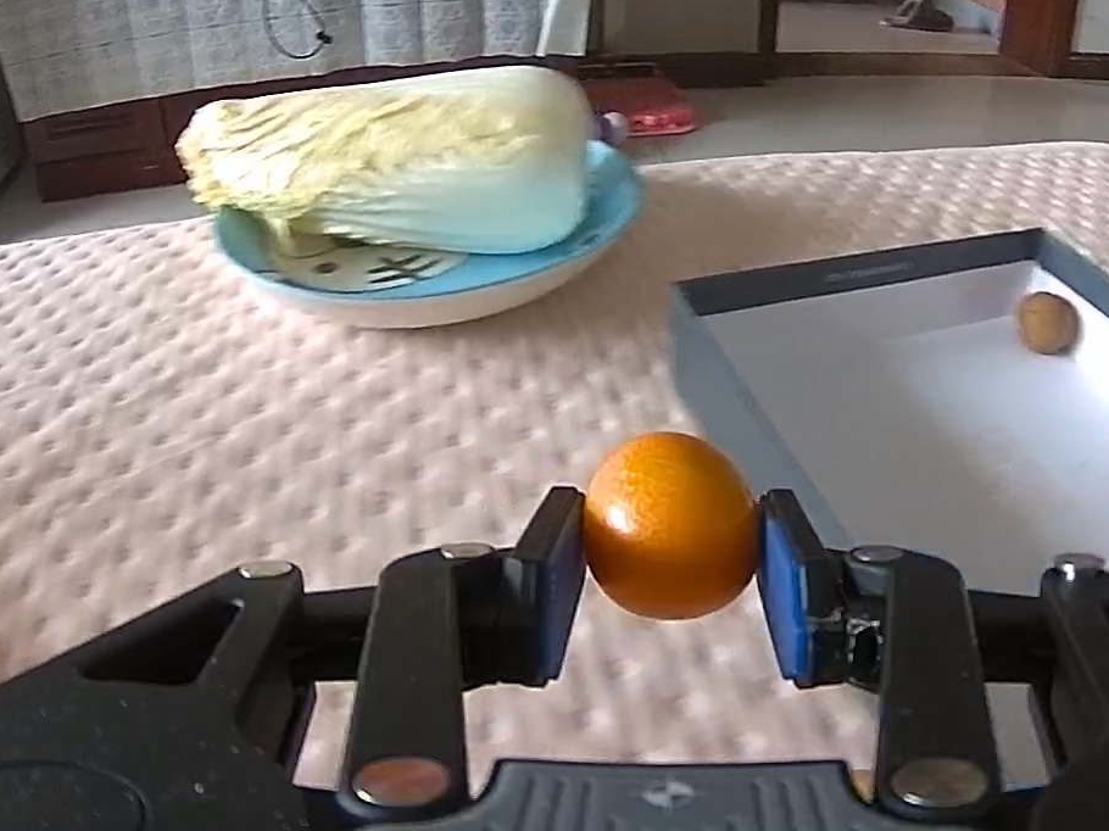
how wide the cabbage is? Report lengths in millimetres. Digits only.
76
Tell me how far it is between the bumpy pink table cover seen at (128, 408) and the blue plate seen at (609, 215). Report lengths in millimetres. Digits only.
231
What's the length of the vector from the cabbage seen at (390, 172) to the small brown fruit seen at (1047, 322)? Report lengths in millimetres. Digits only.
288
